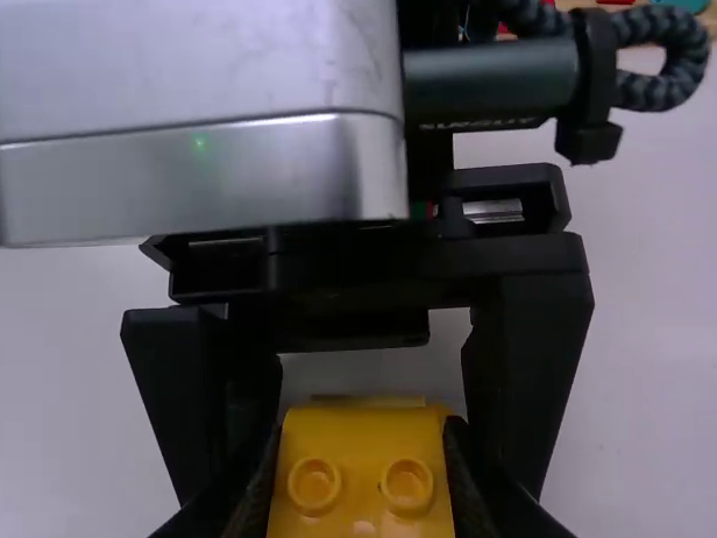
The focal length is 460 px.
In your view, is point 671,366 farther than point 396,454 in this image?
Yes

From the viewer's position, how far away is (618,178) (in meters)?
0.241

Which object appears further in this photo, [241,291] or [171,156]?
[241,291]

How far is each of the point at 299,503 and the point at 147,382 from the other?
4.7cm

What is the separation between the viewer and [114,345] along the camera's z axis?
0.186 meters

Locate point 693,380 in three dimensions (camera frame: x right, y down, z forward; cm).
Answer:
(11.8, 3.9, 15.9)

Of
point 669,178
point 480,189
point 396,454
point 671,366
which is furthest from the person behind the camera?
point 669,178

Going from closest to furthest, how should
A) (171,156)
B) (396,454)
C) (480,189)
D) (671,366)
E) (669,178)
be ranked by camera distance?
(171,156)
(396,454)
(480,189)
(671,366)
(669,178)

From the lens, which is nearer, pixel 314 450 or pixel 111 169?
pixel 111 169

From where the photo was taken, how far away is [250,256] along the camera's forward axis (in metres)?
0.108

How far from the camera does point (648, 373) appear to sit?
0.161 metres

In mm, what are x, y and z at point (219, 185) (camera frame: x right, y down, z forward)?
(-15, -9, 49)

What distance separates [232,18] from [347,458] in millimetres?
74

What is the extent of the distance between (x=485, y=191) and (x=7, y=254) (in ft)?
0.796

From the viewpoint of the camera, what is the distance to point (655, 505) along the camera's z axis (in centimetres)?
13.1

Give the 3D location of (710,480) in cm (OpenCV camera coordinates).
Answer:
(10.7, 6.4, 13.6)

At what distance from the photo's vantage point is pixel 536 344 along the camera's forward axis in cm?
9.3

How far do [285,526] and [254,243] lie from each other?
0.198 ft

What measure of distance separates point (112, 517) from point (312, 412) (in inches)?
3.71

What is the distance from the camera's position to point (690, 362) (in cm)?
16.3

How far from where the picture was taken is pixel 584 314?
0.093 metres

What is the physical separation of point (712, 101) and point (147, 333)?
35.1 cm

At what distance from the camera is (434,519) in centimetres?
7.9
